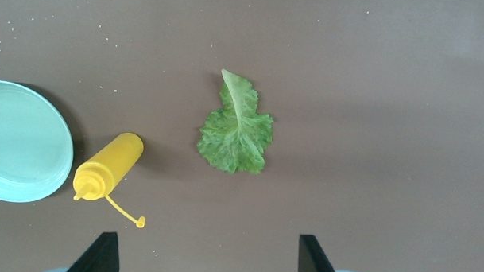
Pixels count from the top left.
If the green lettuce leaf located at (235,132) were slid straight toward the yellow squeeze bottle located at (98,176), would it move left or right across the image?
Left.

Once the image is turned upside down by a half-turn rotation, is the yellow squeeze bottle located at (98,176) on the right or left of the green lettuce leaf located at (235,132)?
Right.

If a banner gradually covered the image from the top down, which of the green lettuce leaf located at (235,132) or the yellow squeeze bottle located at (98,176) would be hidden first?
The green lettuce leaf.

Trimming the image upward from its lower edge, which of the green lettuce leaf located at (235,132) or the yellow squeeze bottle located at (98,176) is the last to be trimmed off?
The green lettuce leaf.

